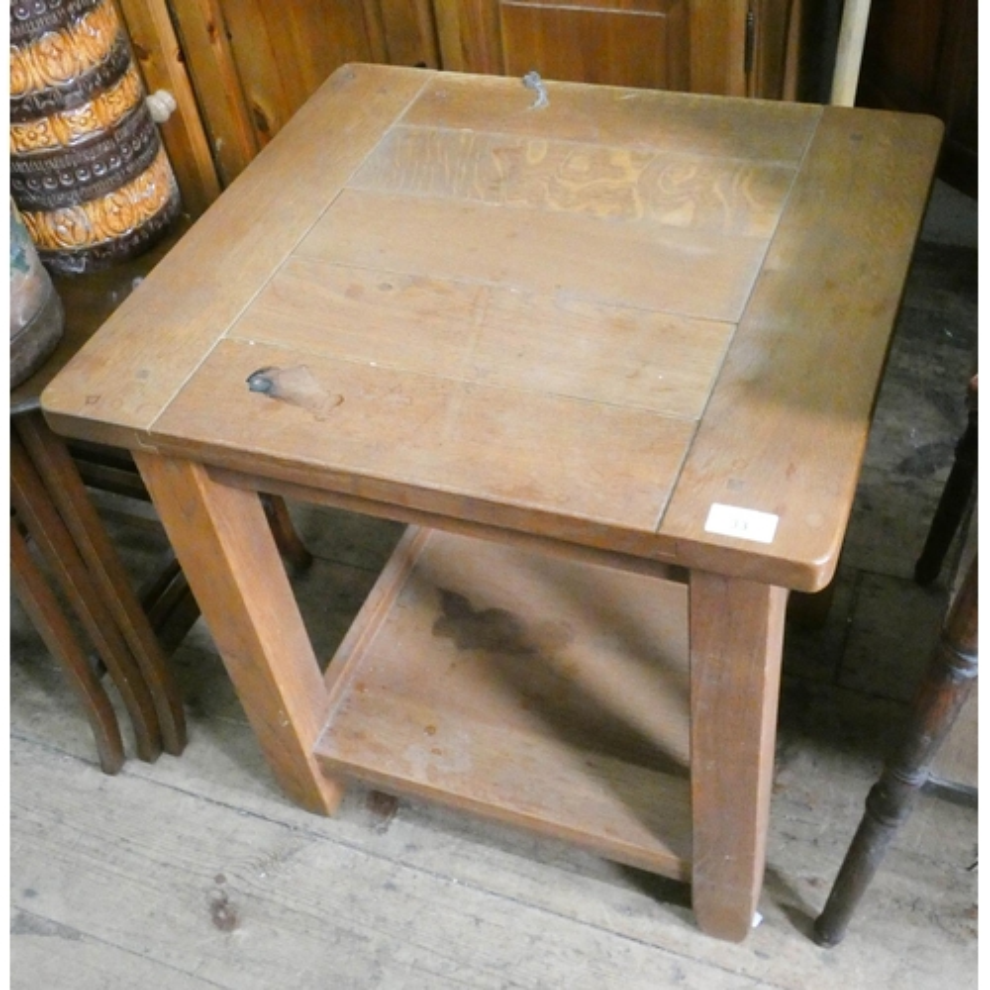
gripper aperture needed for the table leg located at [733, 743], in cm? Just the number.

6.3

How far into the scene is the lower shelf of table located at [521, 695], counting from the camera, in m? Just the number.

1.724

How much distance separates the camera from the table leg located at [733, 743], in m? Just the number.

1.424

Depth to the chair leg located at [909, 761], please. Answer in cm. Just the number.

144.5

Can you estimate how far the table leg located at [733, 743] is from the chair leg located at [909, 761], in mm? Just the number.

149

